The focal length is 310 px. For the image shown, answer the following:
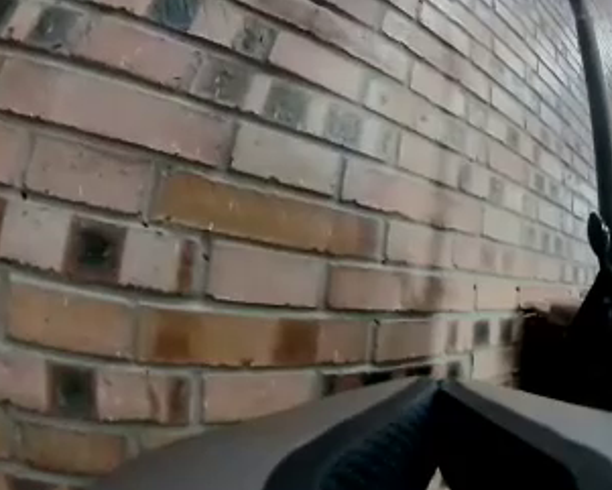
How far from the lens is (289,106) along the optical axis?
0.331m

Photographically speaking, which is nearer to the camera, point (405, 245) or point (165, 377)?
point (165, 377)

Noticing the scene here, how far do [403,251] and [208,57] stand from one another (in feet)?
1.029

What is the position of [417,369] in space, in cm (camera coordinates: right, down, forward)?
(14.1, 17.3, 38.7)

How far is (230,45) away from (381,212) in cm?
25.4

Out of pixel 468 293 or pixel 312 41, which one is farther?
pixel 468 293

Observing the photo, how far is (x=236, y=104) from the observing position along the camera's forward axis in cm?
31.4

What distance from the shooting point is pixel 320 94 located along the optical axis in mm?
343

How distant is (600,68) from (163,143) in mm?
471

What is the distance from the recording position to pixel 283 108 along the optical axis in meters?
0.330

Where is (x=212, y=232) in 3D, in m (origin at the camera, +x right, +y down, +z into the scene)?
(-0.089, -0.011, 0.309)

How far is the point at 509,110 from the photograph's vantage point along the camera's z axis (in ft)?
1.540

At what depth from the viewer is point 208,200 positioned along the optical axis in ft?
1.009

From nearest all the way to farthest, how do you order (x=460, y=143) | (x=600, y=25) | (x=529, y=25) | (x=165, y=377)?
(x=165, y=377) → (x=460, y=143) → (x=529, y=25) → (x=600, y=25)

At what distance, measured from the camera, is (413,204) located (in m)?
0.388

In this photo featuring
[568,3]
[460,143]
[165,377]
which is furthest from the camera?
[568,3]

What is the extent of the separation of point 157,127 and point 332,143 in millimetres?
180

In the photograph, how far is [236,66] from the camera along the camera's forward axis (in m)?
0.312

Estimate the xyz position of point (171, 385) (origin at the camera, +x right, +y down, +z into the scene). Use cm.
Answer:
(-13.2, 12.8, 29.3)

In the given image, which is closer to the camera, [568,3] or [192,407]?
[192,407]

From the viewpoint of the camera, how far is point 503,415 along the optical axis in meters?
0.070

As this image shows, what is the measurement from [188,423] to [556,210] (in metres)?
0.757

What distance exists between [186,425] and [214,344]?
0.086 m
